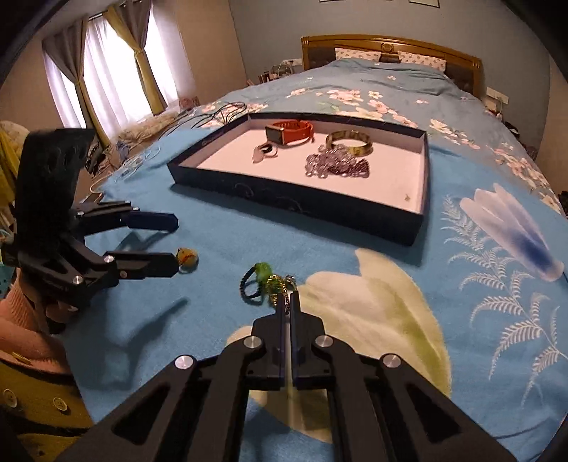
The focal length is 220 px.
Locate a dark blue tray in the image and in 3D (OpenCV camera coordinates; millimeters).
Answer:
[295,199], at (8, -38, 175)

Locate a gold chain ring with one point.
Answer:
[279,284]

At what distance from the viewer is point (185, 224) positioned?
0.672 ft

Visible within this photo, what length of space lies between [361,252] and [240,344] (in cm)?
10.8

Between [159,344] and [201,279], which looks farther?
[201,279]

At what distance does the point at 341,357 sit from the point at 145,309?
15.5 centimetres

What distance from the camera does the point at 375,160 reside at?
226mm

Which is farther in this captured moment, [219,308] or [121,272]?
[219,308]

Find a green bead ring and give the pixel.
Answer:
(257, 279)

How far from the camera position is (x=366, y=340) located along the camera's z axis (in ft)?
0.361

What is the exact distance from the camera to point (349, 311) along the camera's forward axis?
4.87 inches

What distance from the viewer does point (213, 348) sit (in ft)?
0.396

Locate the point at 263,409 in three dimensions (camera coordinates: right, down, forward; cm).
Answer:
(-1.2, 8.8, 9.3)

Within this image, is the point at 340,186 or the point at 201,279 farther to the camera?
the point at 340,186

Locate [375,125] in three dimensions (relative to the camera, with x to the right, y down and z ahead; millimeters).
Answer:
(123, -165, 247)

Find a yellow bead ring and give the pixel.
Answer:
(187, 258)

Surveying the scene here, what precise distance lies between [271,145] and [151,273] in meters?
0.229

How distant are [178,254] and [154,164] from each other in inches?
10.90

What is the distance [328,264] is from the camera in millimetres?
148

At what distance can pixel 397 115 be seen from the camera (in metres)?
0.541

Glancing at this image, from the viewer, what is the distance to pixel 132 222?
0.569 feet
